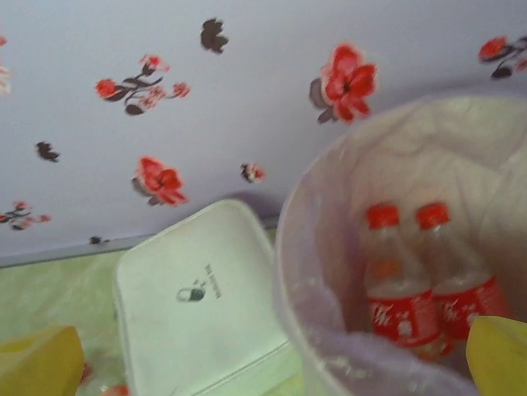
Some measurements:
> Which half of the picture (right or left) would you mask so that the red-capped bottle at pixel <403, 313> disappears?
right
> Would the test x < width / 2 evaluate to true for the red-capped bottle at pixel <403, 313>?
no
